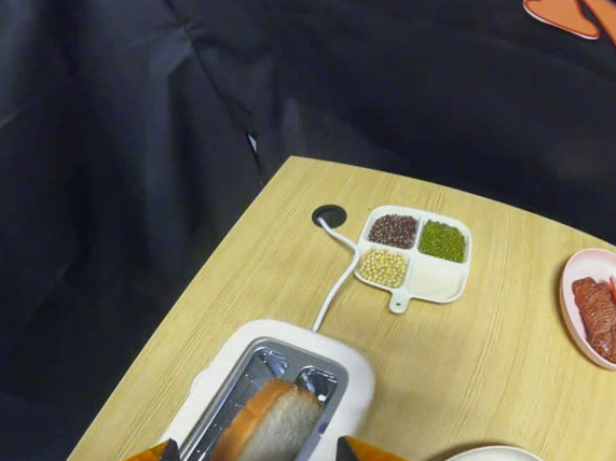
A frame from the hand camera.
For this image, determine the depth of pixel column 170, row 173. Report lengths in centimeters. roughly 80 centimeters
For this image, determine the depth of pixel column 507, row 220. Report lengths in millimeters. roughly 526 millimeters
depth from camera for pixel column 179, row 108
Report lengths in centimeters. roughly 76 centimeters
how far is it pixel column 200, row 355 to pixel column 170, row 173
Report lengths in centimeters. roughly 55 centimeters
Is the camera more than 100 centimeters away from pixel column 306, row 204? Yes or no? no
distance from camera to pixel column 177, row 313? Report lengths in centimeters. roughly 47 centimeters
